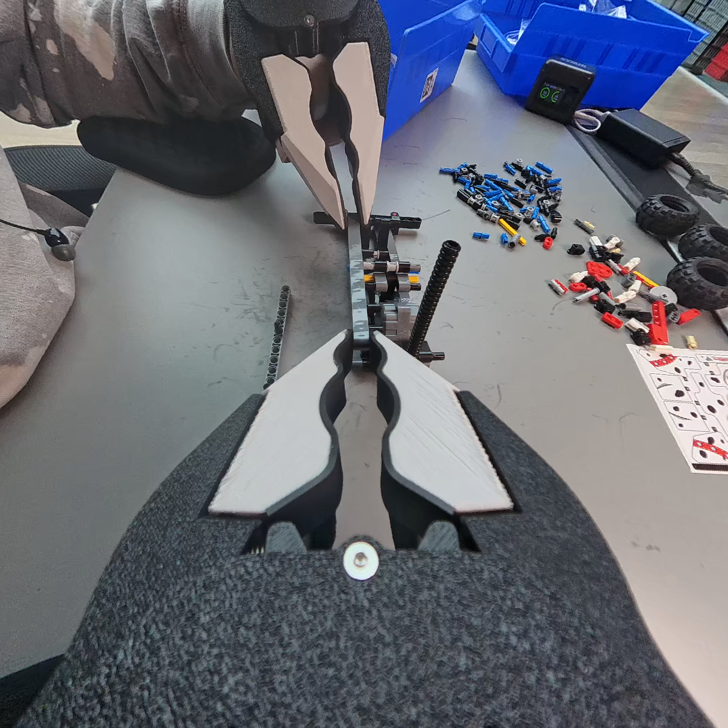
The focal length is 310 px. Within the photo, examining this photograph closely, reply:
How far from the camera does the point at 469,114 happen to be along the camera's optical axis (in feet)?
1.50

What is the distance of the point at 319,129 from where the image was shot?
0.793 feet

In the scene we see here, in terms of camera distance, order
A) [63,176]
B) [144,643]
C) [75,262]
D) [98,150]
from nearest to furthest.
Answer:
1. [144,643]
2. [75,262]
3. [98,150]
4. [63,176]

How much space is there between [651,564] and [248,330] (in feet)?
0.97

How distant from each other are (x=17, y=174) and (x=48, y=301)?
31.5cm

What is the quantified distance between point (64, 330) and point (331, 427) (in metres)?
0.23

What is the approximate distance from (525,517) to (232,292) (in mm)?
241

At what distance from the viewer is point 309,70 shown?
19.9cm

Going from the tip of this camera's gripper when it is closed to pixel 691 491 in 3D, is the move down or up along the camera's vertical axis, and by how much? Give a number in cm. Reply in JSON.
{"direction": "down", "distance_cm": 10.0}

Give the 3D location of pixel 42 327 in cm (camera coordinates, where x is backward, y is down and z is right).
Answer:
(-18.7, -2.2, -19.7)

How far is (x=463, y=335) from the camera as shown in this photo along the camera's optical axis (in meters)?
0.25

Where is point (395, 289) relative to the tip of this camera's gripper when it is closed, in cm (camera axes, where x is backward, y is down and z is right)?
(-5.7, -3.7, 2.2)

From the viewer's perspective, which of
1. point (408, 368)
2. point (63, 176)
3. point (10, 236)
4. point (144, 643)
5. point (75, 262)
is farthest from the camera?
point (63, 176)

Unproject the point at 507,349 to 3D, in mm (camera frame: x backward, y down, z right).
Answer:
(-246, -12, 116)

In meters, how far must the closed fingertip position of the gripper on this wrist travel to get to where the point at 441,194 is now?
0.27

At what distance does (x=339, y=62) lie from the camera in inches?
7.21

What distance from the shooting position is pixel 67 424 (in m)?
0.18

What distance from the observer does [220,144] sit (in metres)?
0.30

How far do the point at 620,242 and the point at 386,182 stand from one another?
261mm

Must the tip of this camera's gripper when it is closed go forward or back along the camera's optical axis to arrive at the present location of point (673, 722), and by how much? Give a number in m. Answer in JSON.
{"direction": "back", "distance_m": 0.114}

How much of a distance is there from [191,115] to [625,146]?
1.920 ft

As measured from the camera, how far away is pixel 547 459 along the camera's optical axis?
0.20 meters

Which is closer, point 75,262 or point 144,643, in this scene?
point 144,643

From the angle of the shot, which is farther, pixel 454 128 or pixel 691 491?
pixel 454 128

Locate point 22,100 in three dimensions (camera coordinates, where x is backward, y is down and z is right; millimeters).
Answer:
(-282, -243, -315)

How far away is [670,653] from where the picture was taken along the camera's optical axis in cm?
15.9
